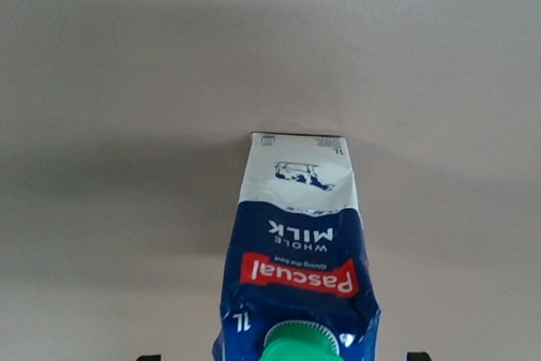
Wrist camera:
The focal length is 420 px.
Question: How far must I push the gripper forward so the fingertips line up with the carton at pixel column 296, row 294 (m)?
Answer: 0.016

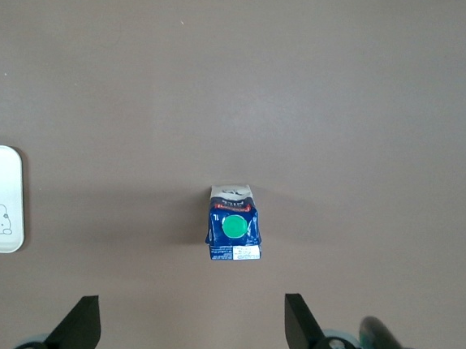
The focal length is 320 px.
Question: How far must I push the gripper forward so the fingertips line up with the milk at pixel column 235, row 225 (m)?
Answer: 0.269

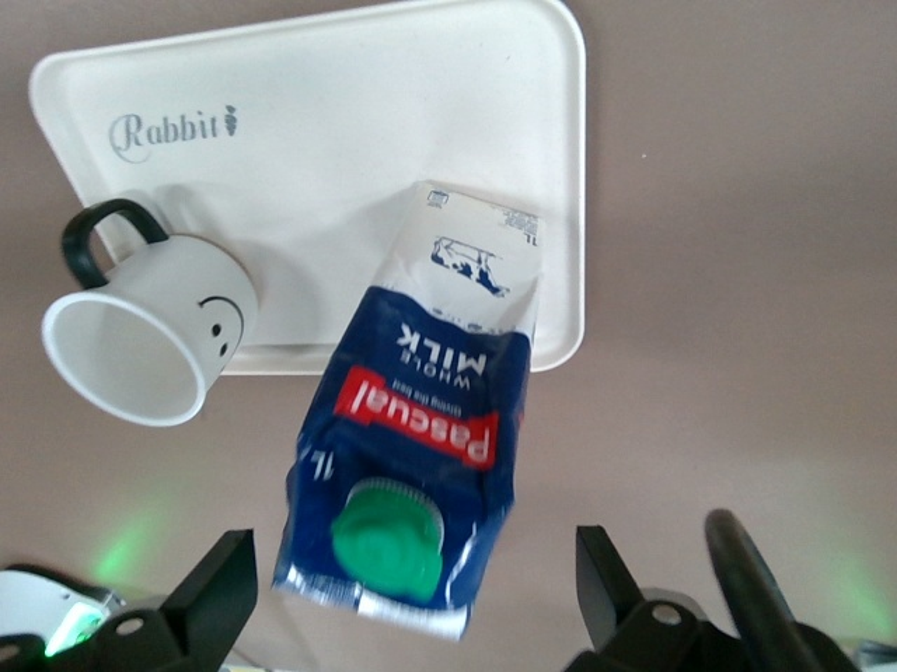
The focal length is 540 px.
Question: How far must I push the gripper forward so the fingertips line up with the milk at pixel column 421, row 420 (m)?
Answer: 0.023

